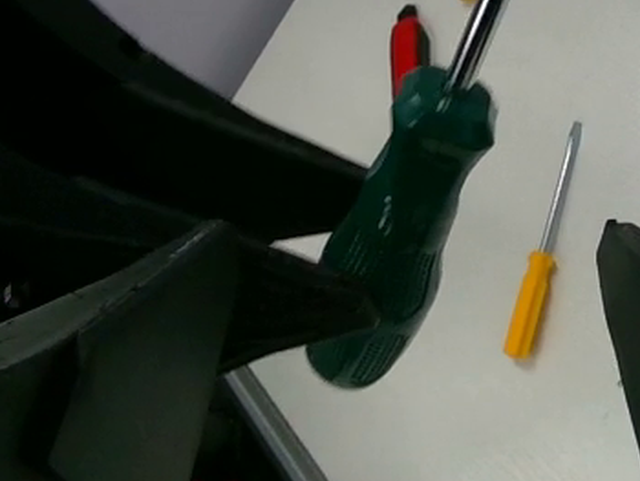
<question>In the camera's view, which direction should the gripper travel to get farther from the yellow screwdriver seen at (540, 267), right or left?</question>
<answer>Left.</answer>
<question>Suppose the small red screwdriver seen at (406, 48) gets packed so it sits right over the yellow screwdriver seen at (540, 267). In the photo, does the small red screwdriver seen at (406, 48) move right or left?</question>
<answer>Right.</answer>
